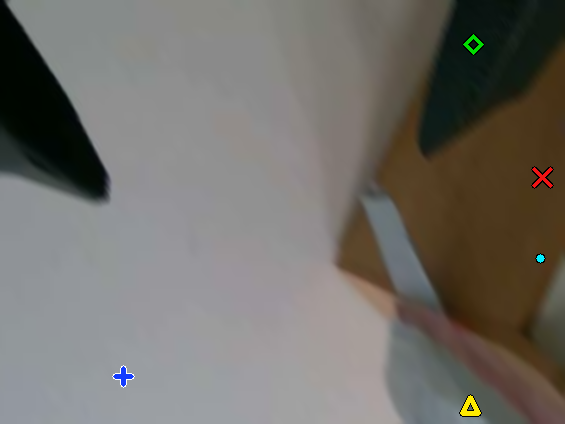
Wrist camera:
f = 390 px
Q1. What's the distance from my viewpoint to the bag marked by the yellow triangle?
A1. 288 mm

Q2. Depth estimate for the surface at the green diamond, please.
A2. 92 mm

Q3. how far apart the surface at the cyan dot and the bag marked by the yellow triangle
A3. 98 mm

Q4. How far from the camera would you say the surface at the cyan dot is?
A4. 281 mm

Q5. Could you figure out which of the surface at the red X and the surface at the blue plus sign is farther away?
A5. The surface at the blue plus sign

